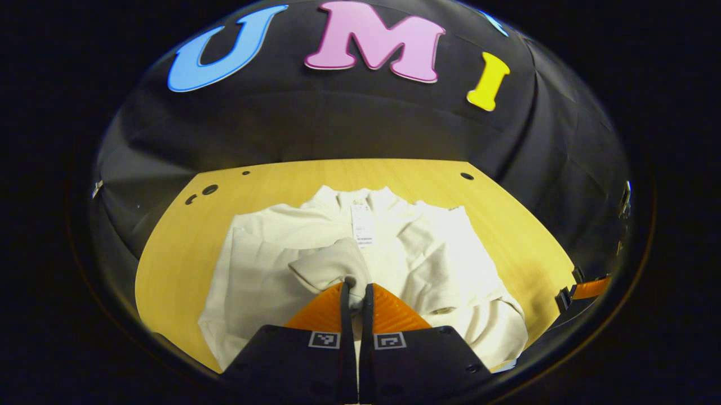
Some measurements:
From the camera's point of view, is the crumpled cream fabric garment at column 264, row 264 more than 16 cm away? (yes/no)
yes
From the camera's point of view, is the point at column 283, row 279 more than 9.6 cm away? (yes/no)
yes
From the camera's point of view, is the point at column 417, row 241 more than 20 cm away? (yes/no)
yes
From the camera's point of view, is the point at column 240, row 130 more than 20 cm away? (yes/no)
yes
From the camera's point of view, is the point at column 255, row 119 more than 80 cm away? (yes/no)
no
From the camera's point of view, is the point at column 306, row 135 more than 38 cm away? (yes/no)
yes
